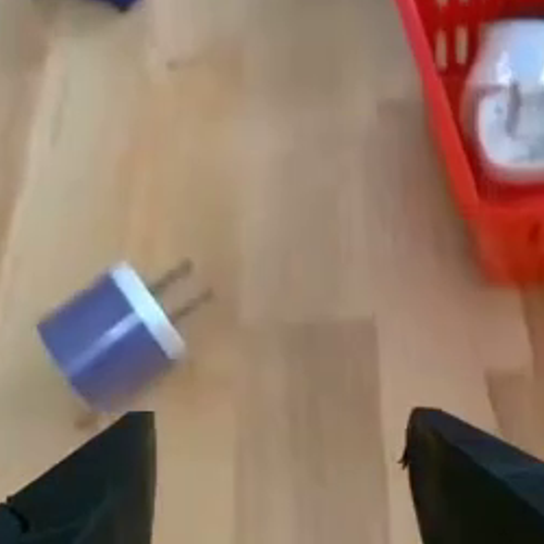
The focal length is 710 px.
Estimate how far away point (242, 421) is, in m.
0.218
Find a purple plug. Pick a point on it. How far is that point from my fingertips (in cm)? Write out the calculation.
Where the fingertips would meet: pixel (300, 454), depth ≈ 10.9 cm
Purple plug: pixel (107, 334), depth ≈ 20.7 cm
Forward = object depth - fingertip depth = 20.7 - 10.9 = 9.8 cm
Right of the fingertips ≈ -4.7 cm
Down from the fingertips ≈ -1.8 cm
Distance = √(forward² + right² + down²) = √(9.8² + (-4.7)² + (-1.8)²) = 11.0 cm
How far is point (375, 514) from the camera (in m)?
0.197
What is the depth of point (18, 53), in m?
0.319
